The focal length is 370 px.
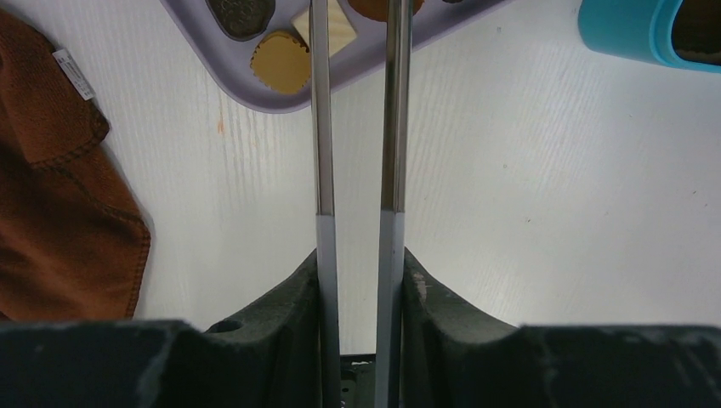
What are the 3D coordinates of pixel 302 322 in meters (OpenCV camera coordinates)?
(-0.014, 0.025, 0.079)

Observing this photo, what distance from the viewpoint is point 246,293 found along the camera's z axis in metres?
0.27

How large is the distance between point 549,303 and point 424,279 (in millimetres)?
271

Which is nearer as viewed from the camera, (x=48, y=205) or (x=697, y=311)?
(x=48, y=205)

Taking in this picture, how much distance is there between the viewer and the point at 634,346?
0.03m

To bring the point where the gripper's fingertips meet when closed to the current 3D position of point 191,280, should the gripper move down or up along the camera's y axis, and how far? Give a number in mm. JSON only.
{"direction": "down", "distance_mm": 36}

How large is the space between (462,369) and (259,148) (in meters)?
0.20

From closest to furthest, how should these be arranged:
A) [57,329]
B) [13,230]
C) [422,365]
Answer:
[57,329], [422,365], [13,230]

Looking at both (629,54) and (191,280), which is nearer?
(629,54)

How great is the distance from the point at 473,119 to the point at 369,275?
0.445 feet

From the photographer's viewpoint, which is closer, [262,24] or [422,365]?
[422,365]

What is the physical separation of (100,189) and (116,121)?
4.0cm

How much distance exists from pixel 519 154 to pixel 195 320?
0.27 meters

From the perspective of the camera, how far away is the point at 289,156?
225 mm

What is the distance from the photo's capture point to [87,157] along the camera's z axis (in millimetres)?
199

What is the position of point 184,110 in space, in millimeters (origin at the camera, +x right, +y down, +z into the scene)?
(-101, -53, 203)

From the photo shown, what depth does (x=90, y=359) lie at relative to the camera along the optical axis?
0.107 ft

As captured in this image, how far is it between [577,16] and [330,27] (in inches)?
5.58

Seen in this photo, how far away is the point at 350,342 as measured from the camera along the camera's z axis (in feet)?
1.04

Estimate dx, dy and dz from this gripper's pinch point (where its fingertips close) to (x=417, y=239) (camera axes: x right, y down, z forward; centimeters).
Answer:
(4.0, 0.6, 12.0)

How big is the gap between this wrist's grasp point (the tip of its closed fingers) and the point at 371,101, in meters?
0.10

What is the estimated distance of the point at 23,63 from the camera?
16.6cm

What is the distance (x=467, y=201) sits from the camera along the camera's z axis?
258 mm

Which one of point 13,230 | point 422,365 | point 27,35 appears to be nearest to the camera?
point 422,365

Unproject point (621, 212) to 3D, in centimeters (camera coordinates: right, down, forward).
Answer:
(19.7, 0.5, 28.2)

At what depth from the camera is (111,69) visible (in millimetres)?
188

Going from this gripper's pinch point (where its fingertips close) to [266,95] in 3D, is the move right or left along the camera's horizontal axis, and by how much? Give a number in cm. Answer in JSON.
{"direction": "left", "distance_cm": 5.2}
